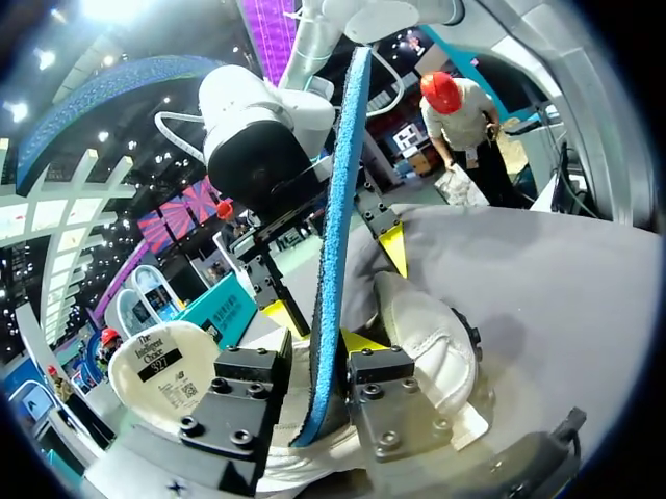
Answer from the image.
Question: Need depth of the shoe near <427, 333> from the camera. (in meters) Leave out the unit.
Answer: 0.09

Question: Please tell me the depth of the insole near <335, 240> as seen from the camera. (in meters) Leave out the unit.
Answer: 0.07

Question: Depth comparison between the point at <171, 205> and the point at <430, 167>: which is farther?
Answer: point at <171, 205>

Question: Checking: how far is the point at <146, 204> from my camera right now? (in meters) Leave out the unit.
Answer: 5.28

Question: Does the point at <378, 203> lie beyond 0.3 metres of the camera?
Answer: no

Question: Compute the depth of the point at <395, 177> in camera coordinates. (in meters) Leave out the unit.
Answer: 5.61

